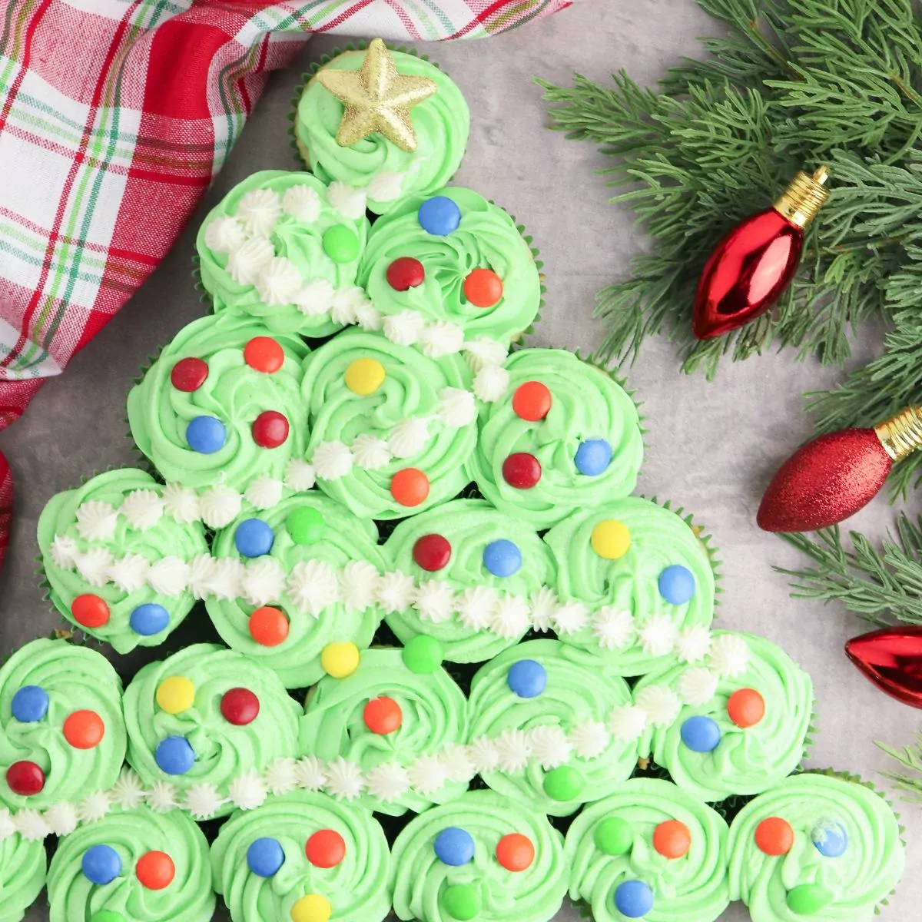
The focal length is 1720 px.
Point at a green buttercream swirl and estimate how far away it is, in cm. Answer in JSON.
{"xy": [383, 416], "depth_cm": 59.7}
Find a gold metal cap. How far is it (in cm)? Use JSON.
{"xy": [804, 197], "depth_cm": 59.2}
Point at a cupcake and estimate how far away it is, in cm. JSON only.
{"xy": [296, 585], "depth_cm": 59.9}
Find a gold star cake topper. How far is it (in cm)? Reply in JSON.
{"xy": [377, 98], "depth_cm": 58.7}
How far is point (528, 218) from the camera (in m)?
0.645
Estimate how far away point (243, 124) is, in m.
0.650
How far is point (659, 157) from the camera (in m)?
0.613
